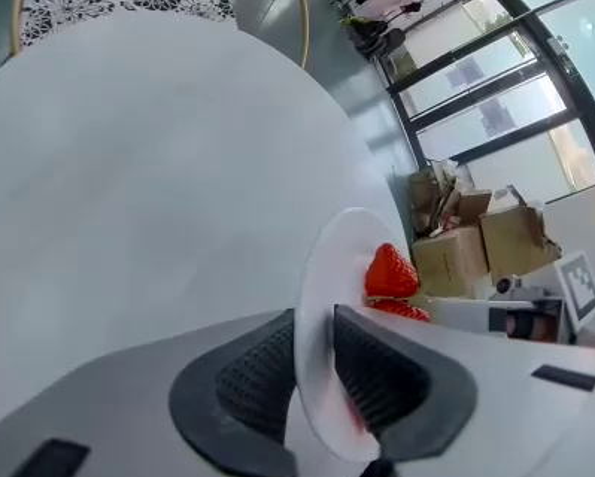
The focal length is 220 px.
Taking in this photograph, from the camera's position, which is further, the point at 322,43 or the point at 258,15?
the point at 322,43

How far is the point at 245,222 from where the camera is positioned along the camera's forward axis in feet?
0.515

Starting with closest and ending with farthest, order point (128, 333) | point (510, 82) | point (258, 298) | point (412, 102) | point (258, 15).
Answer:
point (128, 333) < point (258, 298) < point (258, 15) < point (510, 82) < point (412, 102)

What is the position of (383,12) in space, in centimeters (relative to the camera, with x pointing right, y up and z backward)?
(131.4, 354.3, -232.2)

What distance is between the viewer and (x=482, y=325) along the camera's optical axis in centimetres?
14.2

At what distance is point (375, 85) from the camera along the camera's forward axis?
2.793 metres

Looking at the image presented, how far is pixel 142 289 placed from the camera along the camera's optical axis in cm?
10.6

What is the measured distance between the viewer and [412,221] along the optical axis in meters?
2.502

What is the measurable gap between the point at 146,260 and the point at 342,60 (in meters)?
3.277

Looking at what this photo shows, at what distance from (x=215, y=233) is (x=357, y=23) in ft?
14.083

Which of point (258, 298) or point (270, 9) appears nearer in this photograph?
point (258, 298)

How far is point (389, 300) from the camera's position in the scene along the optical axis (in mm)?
140

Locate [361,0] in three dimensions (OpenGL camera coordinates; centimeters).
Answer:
(97.1, 383.9, -234.9)

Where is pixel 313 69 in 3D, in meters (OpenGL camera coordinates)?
(0.139, 1.725, -1.905)

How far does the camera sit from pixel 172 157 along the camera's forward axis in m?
0.127

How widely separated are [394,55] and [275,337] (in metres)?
4.631

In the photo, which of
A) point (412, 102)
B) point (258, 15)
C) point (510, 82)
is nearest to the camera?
point (258, 15)

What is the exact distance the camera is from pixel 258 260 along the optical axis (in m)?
0.158

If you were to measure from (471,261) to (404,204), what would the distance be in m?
1.025

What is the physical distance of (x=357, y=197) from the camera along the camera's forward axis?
27.2 cm

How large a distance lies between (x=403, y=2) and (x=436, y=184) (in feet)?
10.066

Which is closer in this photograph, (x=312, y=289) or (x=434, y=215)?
(x=312, y=289)

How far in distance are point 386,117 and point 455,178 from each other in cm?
138.2
